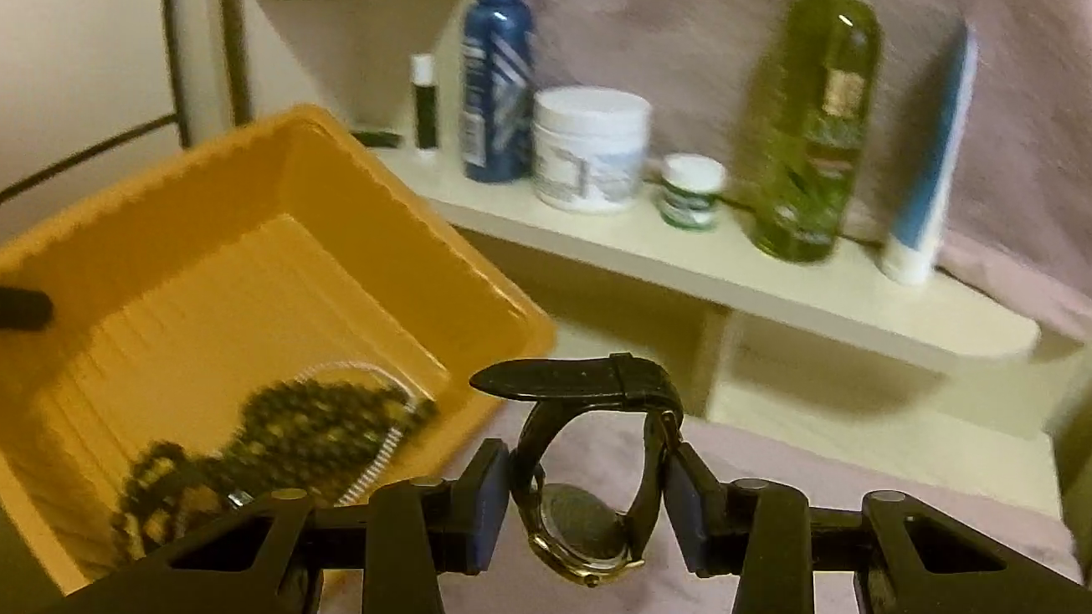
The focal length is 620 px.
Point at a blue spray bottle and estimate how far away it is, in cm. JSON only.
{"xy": [497, 31], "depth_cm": 32.4}
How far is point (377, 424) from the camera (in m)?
0.298
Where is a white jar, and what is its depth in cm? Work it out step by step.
Location: (590, 133)
Edges: (534, 145), (645, 155)
Span in pixels = √((645 - 534)² + (155 - 145)²) = 111 px
Physical span ≈ 6.1 cm
Depth = focal length × physical span / span in pixels = 620 × 6.1 / 111 = 34.1 cm
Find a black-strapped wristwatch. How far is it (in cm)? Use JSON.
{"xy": [581, 537], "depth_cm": 14.0}
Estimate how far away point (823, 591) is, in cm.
24.5
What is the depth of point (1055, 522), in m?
0.267
